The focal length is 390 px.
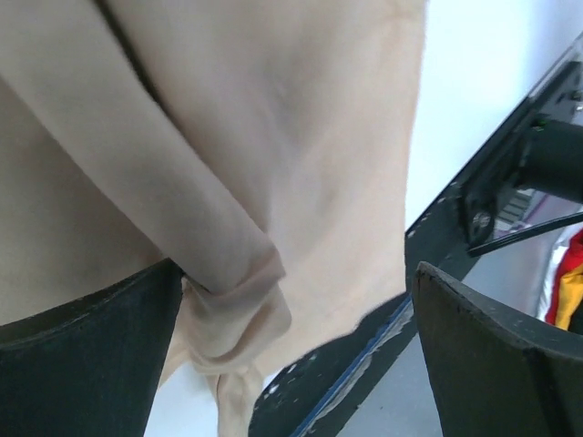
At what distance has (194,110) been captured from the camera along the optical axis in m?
0.139

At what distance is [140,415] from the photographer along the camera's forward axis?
0.117 meters

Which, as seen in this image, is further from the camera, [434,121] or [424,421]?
[424,421]

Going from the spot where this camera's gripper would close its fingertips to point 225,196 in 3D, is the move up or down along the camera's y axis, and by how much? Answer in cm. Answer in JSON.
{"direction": "up", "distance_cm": 2.6}

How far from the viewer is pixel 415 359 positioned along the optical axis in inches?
14.67

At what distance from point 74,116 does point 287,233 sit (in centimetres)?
11.2

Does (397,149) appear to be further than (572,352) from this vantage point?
Yes

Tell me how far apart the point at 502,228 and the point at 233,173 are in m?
0.318

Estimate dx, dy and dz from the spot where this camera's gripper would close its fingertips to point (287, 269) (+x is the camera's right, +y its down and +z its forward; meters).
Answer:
(-0.004, 0.009, 0.063)

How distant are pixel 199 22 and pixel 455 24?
16.9 cm

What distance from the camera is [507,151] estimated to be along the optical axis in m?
0.323

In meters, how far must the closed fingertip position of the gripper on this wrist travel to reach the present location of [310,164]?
0.064

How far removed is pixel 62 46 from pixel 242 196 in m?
0.082

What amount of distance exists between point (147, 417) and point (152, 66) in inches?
4.29

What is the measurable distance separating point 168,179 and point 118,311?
4.4 cm

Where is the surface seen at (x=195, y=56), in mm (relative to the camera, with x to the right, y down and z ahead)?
(-32, -54, 134)

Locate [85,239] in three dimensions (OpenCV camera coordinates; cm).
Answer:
(-7.0, 0.7, 13.7)

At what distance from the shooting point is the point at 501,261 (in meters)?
0.446

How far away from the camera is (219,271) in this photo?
0.478 ft

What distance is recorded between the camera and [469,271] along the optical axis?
392 millimetres

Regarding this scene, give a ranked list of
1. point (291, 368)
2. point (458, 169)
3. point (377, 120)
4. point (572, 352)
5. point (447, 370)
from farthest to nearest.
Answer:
point (458, 169)
point (291, 368)
point (377, 120)
point (447, 370)
point (572, 352)

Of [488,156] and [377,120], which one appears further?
[488,156]

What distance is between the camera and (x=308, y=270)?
22.4 cm

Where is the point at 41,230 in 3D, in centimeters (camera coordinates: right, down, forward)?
(-8.0, 0.4, 12.9)

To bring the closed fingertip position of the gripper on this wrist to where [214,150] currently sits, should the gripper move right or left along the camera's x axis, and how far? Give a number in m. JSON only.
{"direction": "left", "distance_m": 0.031}

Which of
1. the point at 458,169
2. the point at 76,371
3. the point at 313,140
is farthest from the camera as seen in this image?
the point at 458,169

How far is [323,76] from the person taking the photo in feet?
0.587
